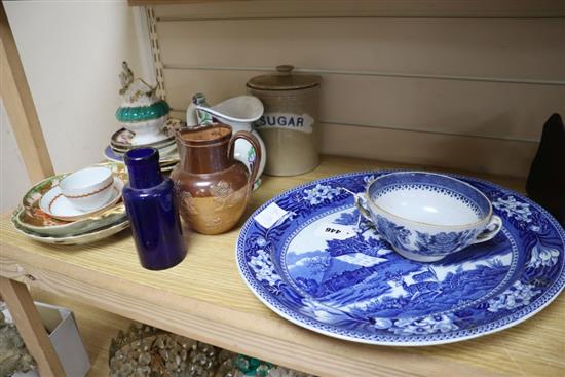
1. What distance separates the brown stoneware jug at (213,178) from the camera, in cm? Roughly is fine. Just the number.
73
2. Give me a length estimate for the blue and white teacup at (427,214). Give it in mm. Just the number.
191
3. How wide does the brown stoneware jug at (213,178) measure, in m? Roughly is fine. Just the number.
0.14
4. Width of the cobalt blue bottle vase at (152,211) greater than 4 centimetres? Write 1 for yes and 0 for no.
1
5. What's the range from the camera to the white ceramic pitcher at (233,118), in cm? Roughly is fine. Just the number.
81
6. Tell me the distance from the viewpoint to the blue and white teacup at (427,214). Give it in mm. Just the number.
747
